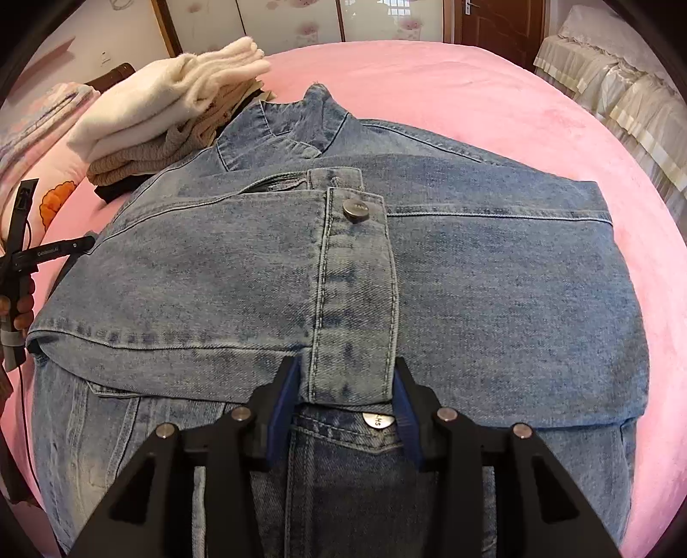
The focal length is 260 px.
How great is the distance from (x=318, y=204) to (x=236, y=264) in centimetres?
6.5

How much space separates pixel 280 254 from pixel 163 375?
4.04 inches

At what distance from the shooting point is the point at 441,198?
0.554ft

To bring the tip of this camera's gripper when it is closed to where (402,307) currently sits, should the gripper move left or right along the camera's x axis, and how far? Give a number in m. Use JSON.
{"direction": "right", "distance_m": 0.029}

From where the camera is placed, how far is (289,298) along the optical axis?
0.134 metres

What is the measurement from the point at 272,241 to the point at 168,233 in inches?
3.68

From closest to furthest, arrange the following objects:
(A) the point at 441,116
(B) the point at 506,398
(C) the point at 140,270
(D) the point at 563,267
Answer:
(B) the point at 506,398, (D) the point at 563,267, (C) the point at 140,270, (A) the point at 441,116

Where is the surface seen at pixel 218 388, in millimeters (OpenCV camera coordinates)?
(-65, 48, 119)

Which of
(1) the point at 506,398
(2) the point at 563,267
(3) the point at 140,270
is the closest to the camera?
(1) the point at 506,398

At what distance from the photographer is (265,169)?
19.7 cm

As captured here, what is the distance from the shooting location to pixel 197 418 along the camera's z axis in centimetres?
11.2

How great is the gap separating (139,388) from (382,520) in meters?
0.156

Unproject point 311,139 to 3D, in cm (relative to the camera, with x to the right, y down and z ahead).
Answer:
(-3.1, -15.2, 22.2)

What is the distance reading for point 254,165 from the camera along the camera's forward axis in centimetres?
21.7

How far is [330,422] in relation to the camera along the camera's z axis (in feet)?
0.357

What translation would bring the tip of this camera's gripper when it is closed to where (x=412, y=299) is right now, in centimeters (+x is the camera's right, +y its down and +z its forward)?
(3.5, -3.4, 0.5)

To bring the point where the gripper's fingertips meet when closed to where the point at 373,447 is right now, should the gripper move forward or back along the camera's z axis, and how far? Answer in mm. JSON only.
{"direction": "back", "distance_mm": 28}

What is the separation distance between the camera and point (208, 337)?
0.426ft

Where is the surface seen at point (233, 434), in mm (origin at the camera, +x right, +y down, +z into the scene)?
(-32, 41, 65)

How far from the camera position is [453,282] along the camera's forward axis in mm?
136

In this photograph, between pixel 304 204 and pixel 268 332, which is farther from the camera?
pixel 304 204

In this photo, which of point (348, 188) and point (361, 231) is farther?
point (348, 188)

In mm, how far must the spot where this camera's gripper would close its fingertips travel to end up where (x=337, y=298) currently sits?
36

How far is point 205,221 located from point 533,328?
220mm

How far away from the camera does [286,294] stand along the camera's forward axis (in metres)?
0.135

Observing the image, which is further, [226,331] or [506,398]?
[226,331]

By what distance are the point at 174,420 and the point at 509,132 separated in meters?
0.405
